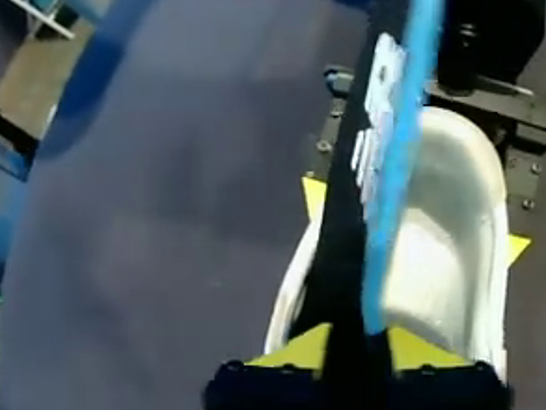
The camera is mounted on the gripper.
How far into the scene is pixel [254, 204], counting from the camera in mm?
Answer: about 261 millimeters
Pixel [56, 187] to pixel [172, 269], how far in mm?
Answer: about 152 millimeters
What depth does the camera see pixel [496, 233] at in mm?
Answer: about 124 millimeters
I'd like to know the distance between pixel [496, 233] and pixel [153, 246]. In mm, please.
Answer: about 225 millimeters
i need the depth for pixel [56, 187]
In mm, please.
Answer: about 322 millimeters
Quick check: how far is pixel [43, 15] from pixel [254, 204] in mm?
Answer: about 1941 millimeters
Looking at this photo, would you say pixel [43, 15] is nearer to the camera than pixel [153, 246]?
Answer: no
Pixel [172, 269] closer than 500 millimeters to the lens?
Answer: yes
